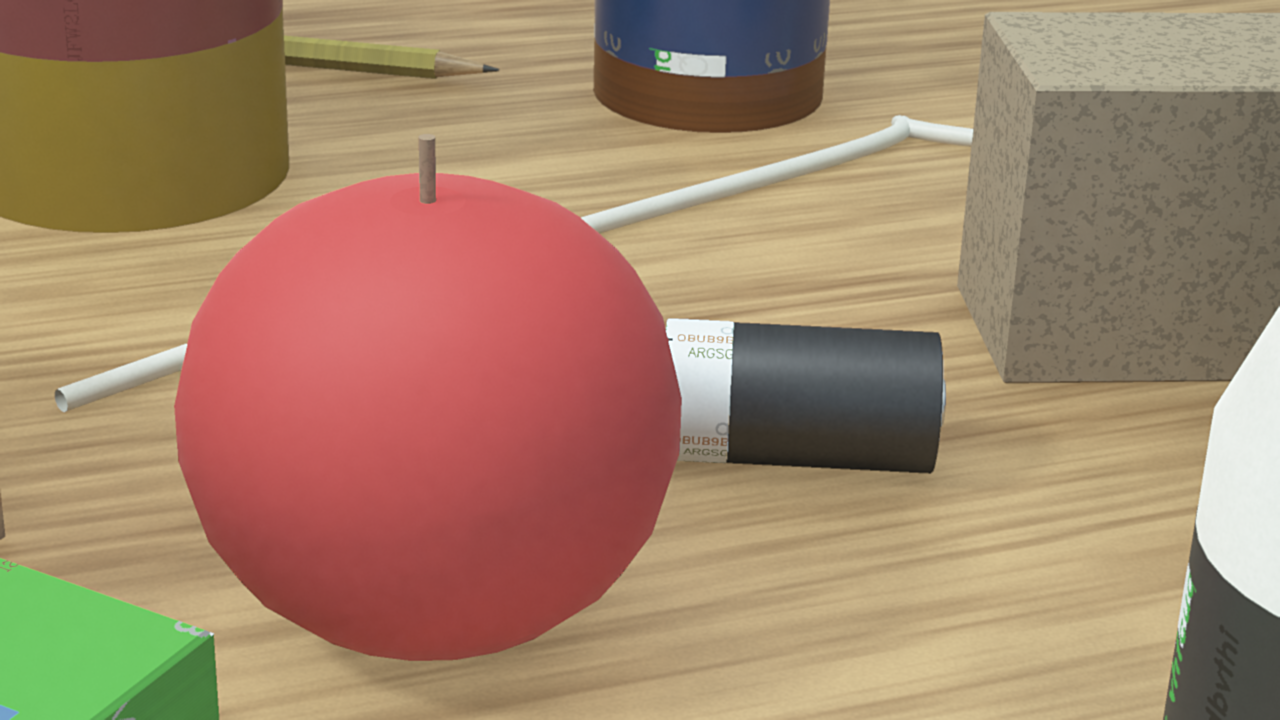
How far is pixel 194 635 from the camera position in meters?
0.30

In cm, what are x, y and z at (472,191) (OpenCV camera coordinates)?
(-2.5, -2.6, 34.4)

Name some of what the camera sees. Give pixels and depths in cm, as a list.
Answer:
- battery (809, 395): 40.1 cm

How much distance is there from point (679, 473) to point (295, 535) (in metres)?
0.11

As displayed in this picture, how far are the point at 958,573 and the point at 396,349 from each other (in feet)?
0.39

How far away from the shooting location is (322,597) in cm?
32.9

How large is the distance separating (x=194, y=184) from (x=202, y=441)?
0.18 m

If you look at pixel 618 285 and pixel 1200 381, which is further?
pixel 1200 381

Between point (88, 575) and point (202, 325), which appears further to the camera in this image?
point (88, 575)

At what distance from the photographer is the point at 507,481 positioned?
32.0 centimetres

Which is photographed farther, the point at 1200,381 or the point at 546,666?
the point at 1200,381

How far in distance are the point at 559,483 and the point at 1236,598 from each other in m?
0.11

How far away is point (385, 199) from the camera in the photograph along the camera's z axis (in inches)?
13.34

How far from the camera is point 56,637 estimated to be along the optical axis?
298 mm

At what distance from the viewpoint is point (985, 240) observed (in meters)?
0.46

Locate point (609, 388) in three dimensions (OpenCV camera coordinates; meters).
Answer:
(-0.004, 0.004, 0.328)

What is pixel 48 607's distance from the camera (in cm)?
30.4

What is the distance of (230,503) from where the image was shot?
32.9 centimetres
